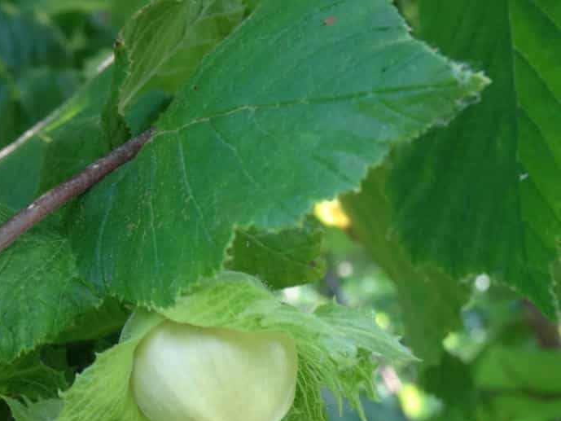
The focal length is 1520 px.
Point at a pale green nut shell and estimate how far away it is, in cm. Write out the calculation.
Location: (215, 382)
Opposite edges: (133, 375), (295, 388)
Size in the image = sqrt((295 - 133)^2 + (388 - 375)^2) = 163 px
Actual size ≈ 1.8 cm
Distance = focal length * actual size / size in the image = 1520 * 1.8 / 163 = 16.8 cm
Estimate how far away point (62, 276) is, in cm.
17.4
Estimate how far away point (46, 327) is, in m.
0.17
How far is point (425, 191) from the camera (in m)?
0.22
